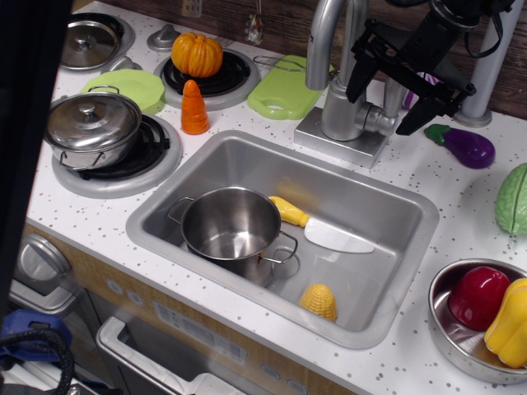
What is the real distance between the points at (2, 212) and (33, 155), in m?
0.021
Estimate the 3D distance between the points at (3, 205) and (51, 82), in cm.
4.3
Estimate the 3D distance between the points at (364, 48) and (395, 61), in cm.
2.9
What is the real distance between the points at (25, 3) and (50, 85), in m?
0.024
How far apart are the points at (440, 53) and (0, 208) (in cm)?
32.8
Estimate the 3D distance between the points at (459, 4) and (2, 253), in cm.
32.6
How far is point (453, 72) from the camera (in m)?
0.400
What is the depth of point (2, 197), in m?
0.157
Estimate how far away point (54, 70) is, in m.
0.146
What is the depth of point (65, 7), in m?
0.138
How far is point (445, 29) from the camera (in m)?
0.365
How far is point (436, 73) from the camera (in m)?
0.391
